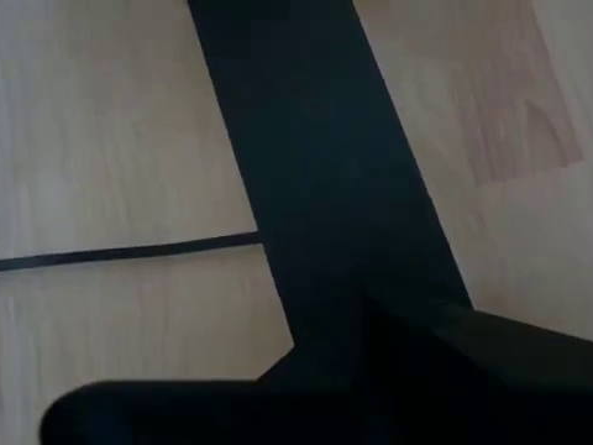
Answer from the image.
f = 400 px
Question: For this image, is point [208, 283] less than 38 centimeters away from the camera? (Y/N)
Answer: Y

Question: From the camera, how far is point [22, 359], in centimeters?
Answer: 18.0 centimeters

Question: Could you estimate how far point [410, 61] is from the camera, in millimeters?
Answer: 164 millimeters

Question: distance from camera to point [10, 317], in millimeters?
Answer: 183 millimeters

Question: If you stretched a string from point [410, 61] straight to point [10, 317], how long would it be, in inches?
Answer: 8.0 inches

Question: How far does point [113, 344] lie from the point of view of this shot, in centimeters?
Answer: 17.3 centimeters

